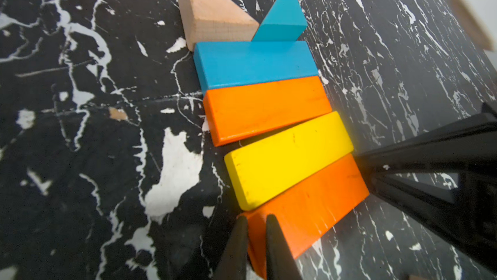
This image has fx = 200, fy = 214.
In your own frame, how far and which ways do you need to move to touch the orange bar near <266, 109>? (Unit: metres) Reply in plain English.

Getting the fingertips onto the orange bar near <266, 109> requires moving 0.005 m right, 0.036 m up and 0.047 m forward.

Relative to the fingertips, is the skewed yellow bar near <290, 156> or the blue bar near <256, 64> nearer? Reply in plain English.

The jaws are nearer to one of the skewed yellow bar near <290, 156> and the blue bar near <256, 64>, namely the skewed yellow bar.

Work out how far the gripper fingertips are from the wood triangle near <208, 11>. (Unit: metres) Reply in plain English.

The straight-line distance between the gripper tips and the wood triangle near <208, 11> is 0.109 m.

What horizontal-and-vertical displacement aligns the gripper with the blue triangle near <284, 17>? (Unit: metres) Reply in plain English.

To face the blue triangle near <284, 17> head-on, the hand should translate 0.018 m right and 0.083 m up.

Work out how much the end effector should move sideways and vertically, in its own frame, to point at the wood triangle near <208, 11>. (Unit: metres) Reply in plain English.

The in-plane displacement from the gripper axis to the wood triangle near <208, 11> amounts to 0.027 m left and 0.087 m up.

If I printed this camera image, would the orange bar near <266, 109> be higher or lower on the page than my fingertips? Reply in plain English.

The orange bar near <266, 109> is higher in the camera image.

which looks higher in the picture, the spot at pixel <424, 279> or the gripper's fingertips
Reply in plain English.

In the picture, the gripper's fingertips appear higher than the spot at pixel <424, 279>.

